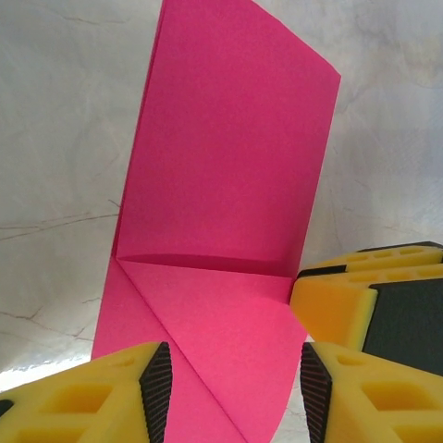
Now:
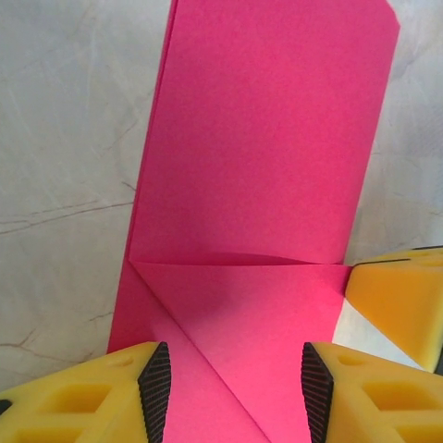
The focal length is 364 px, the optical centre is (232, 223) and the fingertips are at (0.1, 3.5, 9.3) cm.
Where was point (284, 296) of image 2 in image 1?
[244, 294]
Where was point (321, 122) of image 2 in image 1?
[273, 154]
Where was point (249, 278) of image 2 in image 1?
[213, 277]
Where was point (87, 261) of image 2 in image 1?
[82, 257]
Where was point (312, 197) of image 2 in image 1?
[267, 214]
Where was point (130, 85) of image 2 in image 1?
[115, 130]
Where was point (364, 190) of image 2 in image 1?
[315, 208]
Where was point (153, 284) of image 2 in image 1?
[134, 278]
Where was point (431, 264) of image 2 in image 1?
[357, 278]
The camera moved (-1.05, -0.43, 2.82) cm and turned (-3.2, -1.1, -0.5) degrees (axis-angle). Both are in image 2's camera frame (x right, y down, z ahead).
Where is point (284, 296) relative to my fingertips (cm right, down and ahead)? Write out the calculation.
Match in image 1: (244, 294)
Lens distortion: small
Without the rotation = (244, 294) rotated by (3.2, 1.1, 0.5) degrees = (250, 273)
Shift in x = 250 - 284 = -34 px
Pixels from centre = 250 - 232 = 18 px
Depth = (focal length * move right - pixels from centre * move ahead) / shift = (364 * (-1.05) - 18 * 2.82) / (-34) = (-382.2 - 50.76) / (-34) = -432.96 / (-34) = 12.7 cm
Right of the camera = (x - centre x) * depth / focal length = (284 - 232) * 12.7 / 364 = 1.8 cm
Down from the camera = (y - centre y) * depth / focal length = (296 - 223) * 12.7 / 364 = 2.5 cm
Offset = (right, down, depth) - fingertips = (1.8, 2.5, 12.7) - (0.1, 3.5, 9.3) = (1.7, -1.0, 3.4) cm
If I closed now, would that point be between the fingertips? no
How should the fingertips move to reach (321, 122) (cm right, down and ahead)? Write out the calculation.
Match in image 1: (273, 154)
Lens distortion: small
Without the rotation = (273, 154) rotated by (3.2, 1.1, 0.5) degrees = (281, 133)
Shift in x = 281 - 321 = -40 px
Pixels from centre = 281 - 232 = 49 px
Depth = (focal length * move right - pixels from centre * move ahead) / shift = (364 * (-1.05) - 49 * 2.82) / (-40) = (-382.2 - 138.18) / (-40) = -520.38 / (-40) = 13.0 cm
Right of the camera = (x - centre x) * depth / focal length = (321 - 232) * 13.0 / 364 = 3.2 cm
Down from the camera = (y - centre y) * depth / focal length = (122 - 223) * 13.0 / 364 = -3.6 cm
Offset = (right, down, depth) - fingertips = (3.2, -3.6, 13.0) - (0.1, 3.5, 9.3) = (3.1, -7.1, 3.7) cm
If I closed now, would that point be between the fingertips? no
